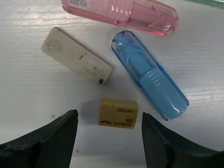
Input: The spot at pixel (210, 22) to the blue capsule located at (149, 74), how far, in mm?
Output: The distance is about 64 millimeters.
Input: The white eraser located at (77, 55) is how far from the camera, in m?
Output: Roughly 0.139 meters from the viewpoint.
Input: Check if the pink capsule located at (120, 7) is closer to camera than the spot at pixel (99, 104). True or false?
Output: True
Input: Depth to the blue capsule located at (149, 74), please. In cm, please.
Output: Approximately 14.2 centimeters.
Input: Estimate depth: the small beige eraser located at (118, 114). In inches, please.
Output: Close to 6.0 inches.
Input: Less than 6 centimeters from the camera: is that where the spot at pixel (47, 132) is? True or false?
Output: False
